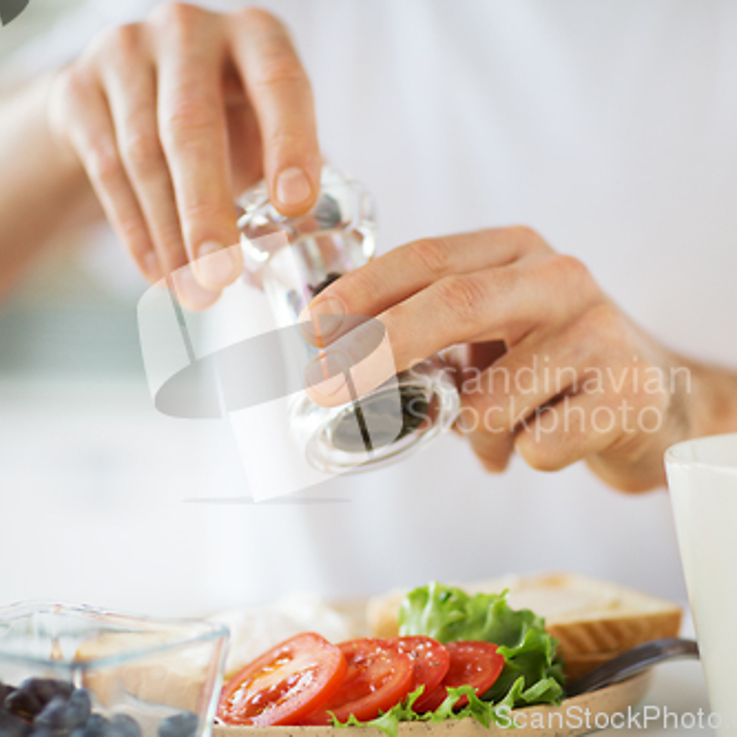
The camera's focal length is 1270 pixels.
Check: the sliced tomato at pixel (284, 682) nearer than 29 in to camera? Yes.
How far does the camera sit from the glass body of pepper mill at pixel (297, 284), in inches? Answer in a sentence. Its depth is about 18.4 in.
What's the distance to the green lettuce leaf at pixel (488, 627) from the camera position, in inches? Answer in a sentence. It's 18.8 in away.
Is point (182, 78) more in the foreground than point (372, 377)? No.
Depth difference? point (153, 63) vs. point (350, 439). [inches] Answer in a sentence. My estimate is 3.7 in.
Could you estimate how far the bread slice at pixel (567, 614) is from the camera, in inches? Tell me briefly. Somewhere near 21.2 in.
